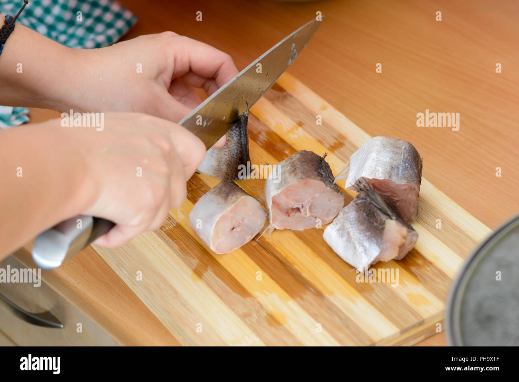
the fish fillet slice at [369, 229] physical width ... 2.6 inches
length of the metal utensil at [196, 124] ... 11.5 inches
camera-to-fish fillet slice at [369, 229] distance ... 21.3 inches
